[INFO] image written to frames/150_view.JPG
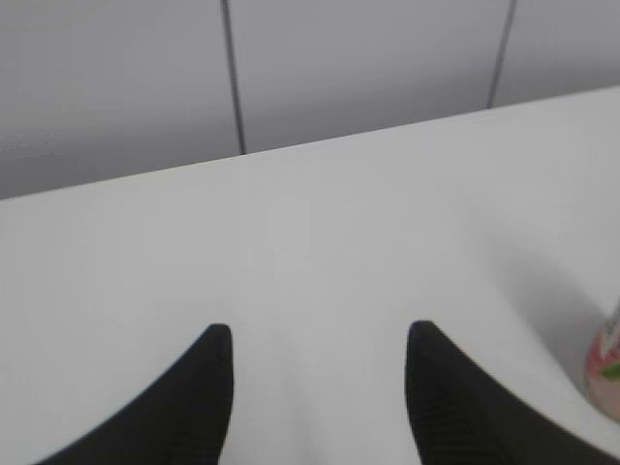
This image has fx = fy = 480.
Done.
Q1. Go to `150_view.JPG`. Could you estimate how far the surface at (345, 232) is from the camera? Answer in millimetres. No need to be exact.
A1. 453 mm

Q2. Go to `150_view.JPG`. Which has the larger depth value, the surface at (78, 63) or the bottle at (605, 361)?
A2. The surface at (78, 63)

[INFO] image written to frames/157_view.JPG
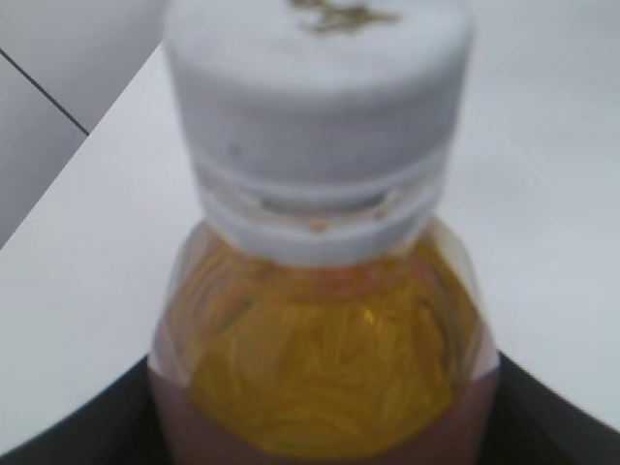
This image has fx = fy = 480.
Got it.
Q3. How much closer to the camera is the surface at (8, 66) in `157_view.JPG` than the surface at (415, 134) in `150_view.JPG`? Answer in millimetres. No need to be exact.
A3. 105 mm

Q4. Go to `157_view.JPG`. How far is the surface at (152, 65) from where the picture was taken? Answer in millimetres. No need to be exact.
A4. 517 mm

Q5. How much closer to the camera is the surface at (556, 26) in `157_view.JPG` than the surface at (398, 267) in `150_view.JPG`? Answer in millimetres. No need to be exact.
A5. 61 mm

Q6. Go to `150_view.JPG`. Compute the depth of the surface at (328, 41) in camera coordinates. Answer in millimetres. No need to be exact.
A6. 625 mm

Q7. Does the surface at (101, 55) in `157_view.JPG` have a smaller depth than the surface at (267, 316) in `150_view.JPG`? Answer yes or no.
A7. No

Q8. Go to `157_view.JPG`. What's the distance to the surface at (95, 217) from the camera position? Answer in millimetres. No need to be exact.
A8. 404 mm

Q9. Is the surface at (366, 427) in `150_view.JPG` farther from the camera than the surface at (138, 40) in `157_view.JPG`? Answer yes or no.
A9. No

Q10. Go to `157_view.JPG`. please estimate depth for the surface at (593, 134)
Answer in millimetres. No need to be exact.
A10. 290 mm

